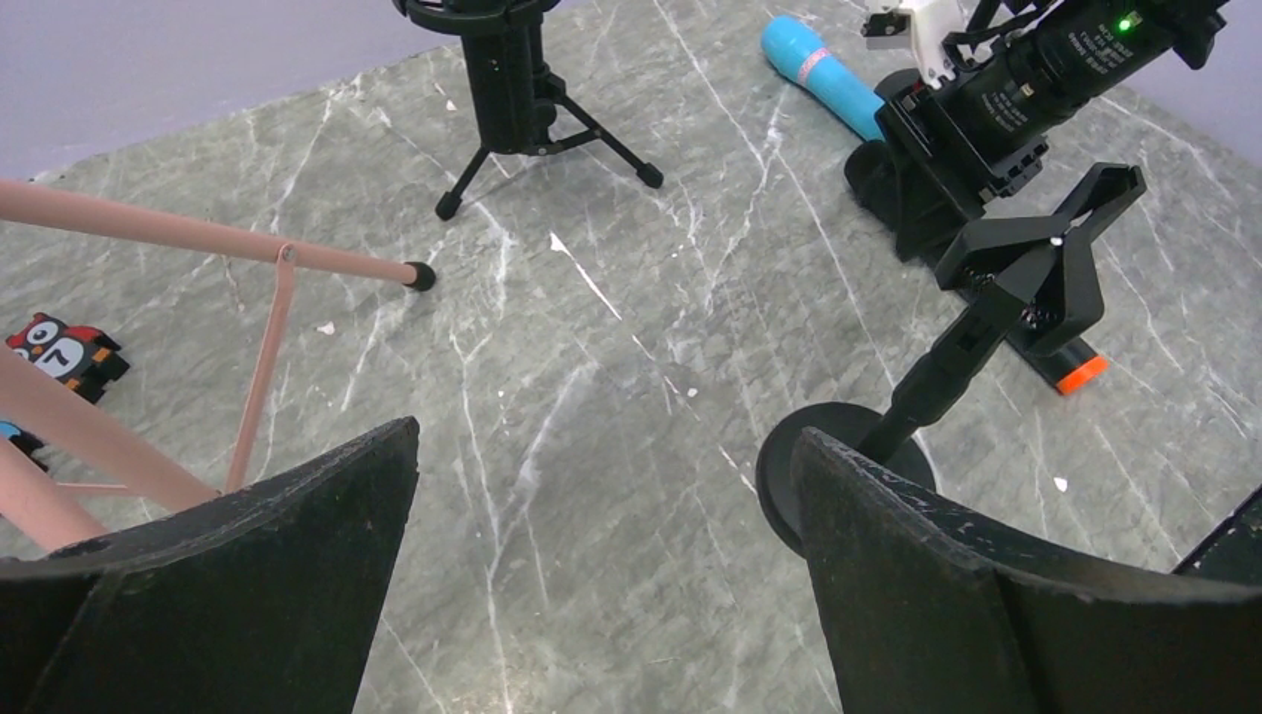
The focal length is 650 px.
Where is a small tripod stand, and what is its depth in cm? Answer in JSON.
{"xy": [1018, 259], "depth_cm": 21.8}
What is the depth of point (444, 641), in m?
0.35
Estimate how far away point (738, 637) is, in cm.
35.5
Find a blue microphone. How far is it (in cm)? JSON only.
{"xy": [795, 51], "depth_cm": 59.5}
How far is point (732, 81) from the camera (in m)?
0.62
